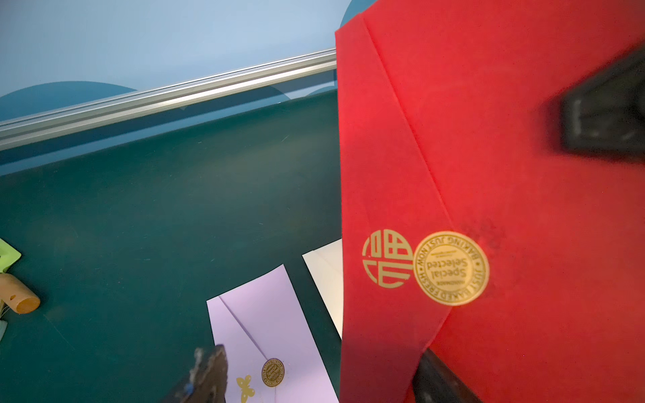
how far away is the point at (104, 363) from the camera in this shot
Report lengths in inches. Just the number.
10.3

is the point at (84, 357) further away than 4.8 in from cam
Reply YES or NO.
YES

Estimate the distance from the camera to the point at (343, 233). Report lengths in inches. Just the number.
4.3

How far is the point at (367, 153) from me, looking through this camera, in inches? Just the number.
4.2

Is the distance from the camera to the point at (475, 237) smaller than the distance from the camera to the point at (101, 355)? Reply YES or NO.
YES

